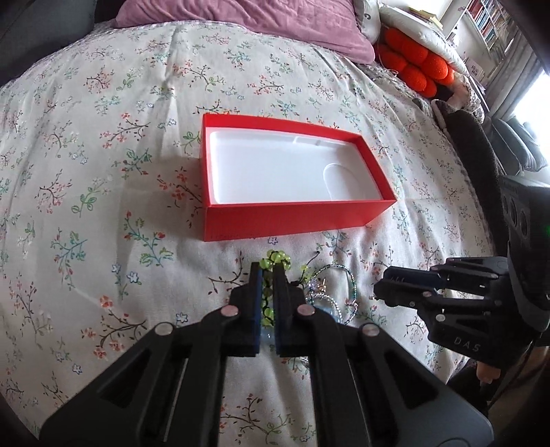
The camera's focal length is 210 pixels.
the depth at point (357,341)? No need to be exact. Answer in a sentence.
Relative to the camera, point (357,341) sits at a depth of 0.06 m.
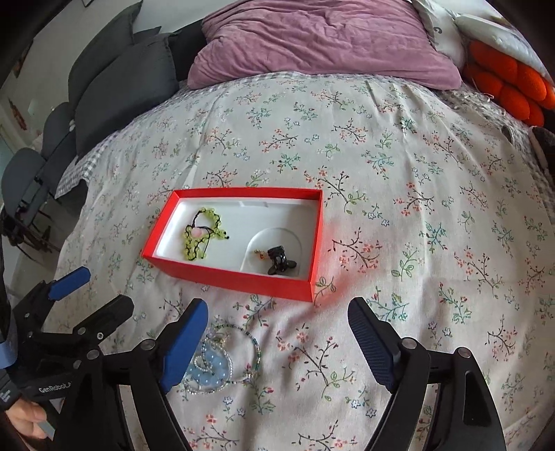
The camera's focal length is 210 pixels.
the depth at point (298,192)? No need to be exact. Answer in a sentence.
Relative to the camera, point (298,192) sits at a depth of 0.20 m.
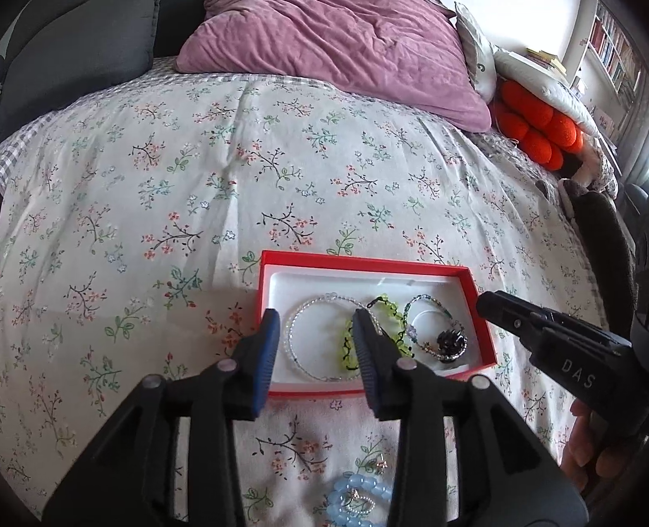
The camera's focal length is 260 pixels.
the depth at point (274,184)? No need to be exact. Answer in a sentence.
Relative to the camera, point (274,184) sits at a depth of 0.26 m.
